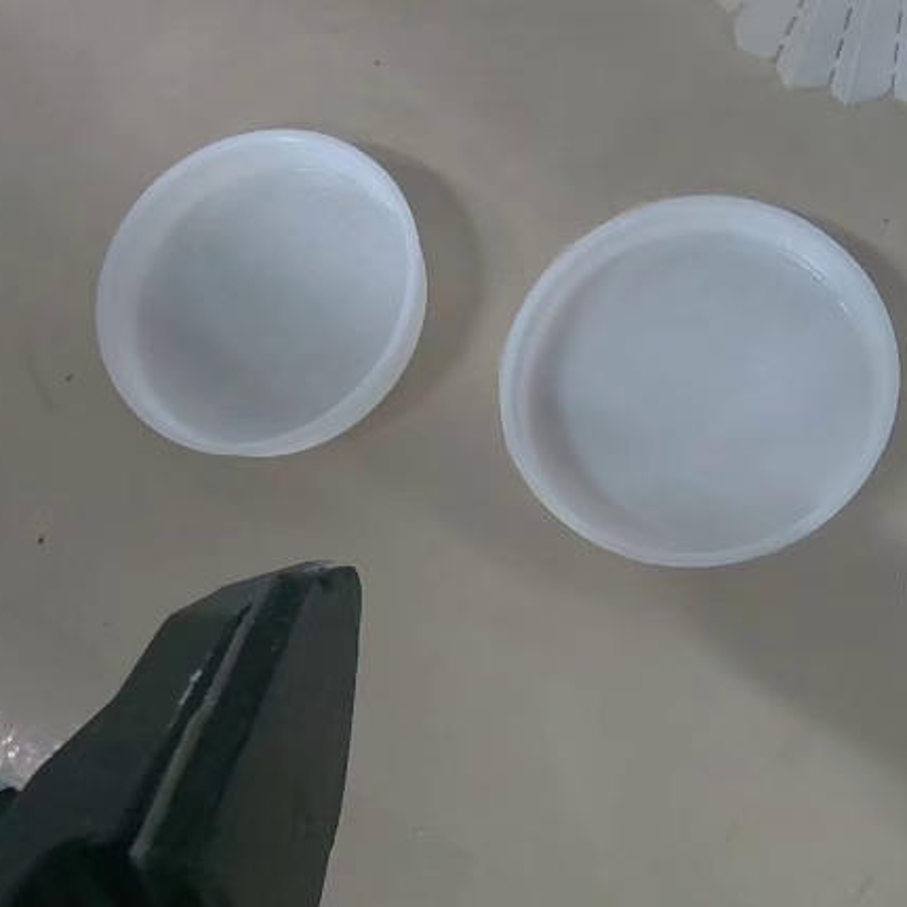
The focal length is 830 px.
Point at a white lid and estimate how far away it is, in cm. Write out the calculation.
Position in the image: (699, 363)
Endpoints: (501, 380), (897, 380)
Size in pixels = 897 − 501 = 396 px
Real size ≈ 6.7 cm
Distance = focal length × real size / size in pixels = 830 × 6.7 / 396 = 14.0 cm
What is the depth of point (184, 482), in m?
0.156
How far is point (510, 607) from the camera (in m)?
0.142
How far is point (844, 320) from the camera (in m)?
0.142
